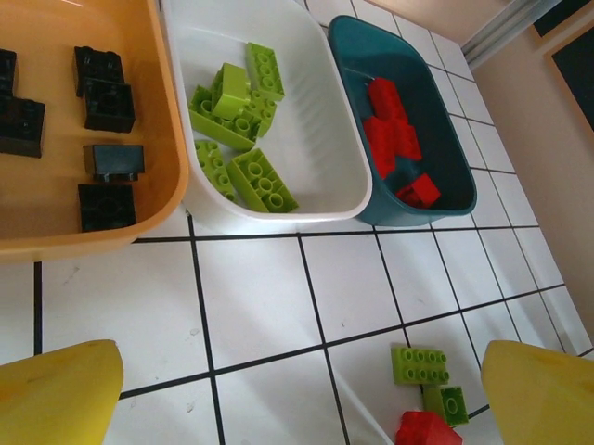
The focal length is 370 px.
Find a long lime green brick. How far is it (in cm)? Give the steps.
Pixel: (256, 181)
Edges: (243, 198), (277, 175)
Apparent size = √((277 − 243)² + (198 − 175)²) = 41 px
True size ≈ 3.6 cm
Depth = focal length × true size ÷ apparent size = 370 × 3.6 ÷ 41 = 32.5 cm
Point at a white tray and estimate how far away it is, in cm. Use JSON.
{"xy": [312, 146], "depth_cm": 37.6}
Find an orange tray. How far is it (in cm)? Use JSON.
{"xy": [40, 213], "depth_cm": 23.3}
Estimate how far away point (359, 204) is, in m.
0.301
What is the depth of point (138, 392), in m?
0.228
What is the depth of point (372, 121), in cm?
42.5
